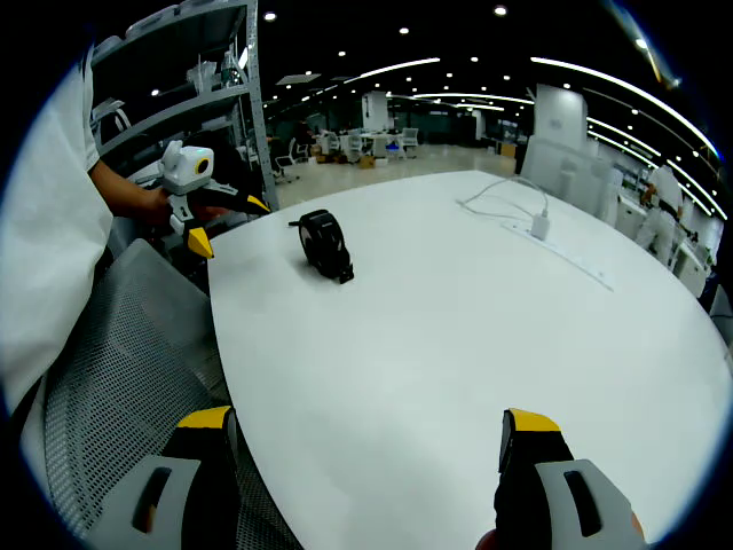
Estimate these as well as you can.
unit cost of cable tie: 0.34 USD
Question: How far does the tape measure at (325, 242) sit from point (300, 356)?
Answer: ~6.1 inches

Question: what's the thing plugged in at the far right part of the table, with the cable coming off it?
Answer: It's a white plug or charger on a white power strip.

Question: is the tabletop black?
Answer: No, it's white.

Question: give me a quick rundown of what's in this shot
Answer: A gripper camera looks over a white table holding a few items, with a person holding another yellow-tipped gripper on the left and a large office with desks and chairs behind.

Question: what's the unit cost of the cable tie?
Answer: 0.34 USD

